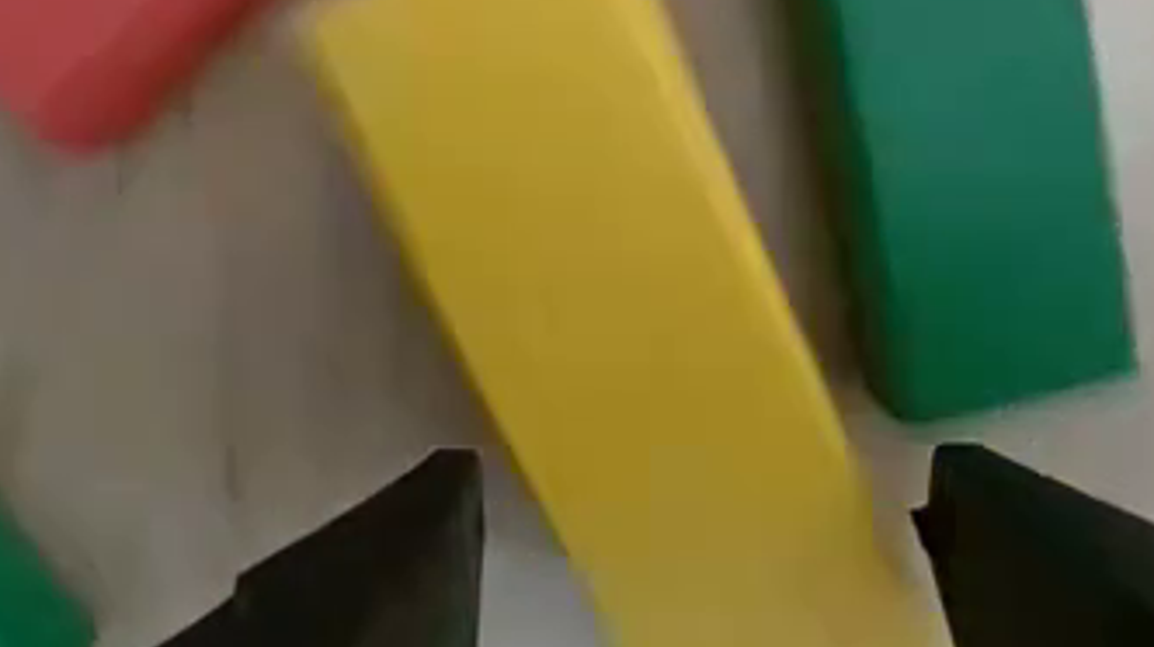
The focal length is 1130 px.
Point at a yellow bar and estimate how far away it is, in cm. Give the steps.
Position in the image: (610, 325)
Endpoints: (505, 442), (785, 304)
Span in the image = √((785 − 505)² + (442 − 304)²) = 312 px
Actual span ≈ 2.7 cm
Depth = focal length × actual span ÷ span in the image = 1130 × 2.7 ÷ 312 = 9.8 cm
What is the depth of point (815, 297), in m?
0.120
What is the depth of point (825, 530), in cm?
10.2
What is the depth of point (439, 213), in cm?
9.4
